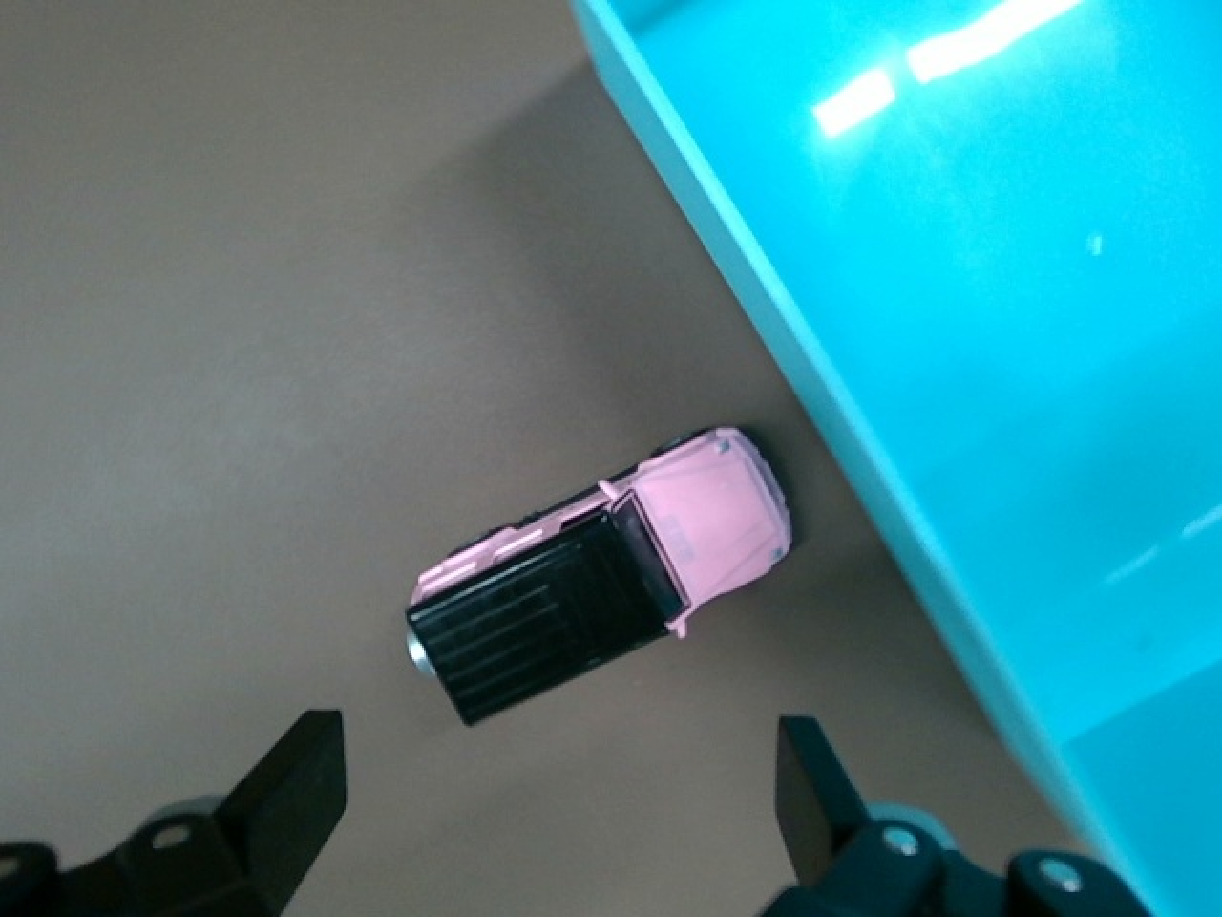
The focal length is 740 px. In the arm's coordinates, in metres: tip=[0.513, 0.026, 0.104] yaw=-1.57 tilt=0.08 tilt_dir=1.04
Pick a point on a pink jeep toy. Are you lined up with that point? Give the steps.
Pink jeep toy: pixel (600, 574)
Spot straight below the gripper: (589, 647)
Error right in the picture ≈ 0.003 m
Error up in the picture ≈ 0.023 m
Picture right, in the arm's axes = (cos(yaw), sin(yaw)) = (cos(-1.57), sin(-1.57)) = (0.001, -1.000)
Picture up, in the arm's axes = (-sin(yaw), cos(yaw)) = (1.000, 0.001)
Move = error right · picture right + error up · picture up = 0.003 · (0.001, -1.000) + 0.023 · (1.000, 0.001) = (0.023, -0.003) m
Target = tip + move = (0.513, 0.026) + (0.023, -0.003) = (0.536, 0.023) m
Length of the move = √(0.023² + (-0.003)²) = 0.023 m
Lined up (within 0.02 m)? 0.023 ≥ 0.02, so no
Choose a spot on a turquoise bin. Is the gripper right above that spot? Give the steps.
Turquoise bin: pixel (951, 201)
Spot straight below the gripper: (589, 647)
Error right in the picture ≈ 0.120 m
Error up in the picture ≈ 0.139 m
Picture right, in the arm's axes = (cos(yaw), sin(yaw)) = (cos(-1.57), sin(-1.57)) = (0.001, -1.000)
Picture up, in the arm's axes = (-sin(yaw), cos(yaw)) = (1.000, 0.001)
Move = error right · picture right + error up · picture up = 0.120 · (0.001, -1.000) + 0.139 · (1.000, 0.001) = (0.139, -0.120) m
Target = tip + move = (0.513, 0.026) + (0.139, -0.120) = (0.652, -0.094) m
Length of the move = √(0.139² + (-0.120)²) = 0.184 m
Lined up (within 0.02 m)? 0.184 ≥ 0.02, so no
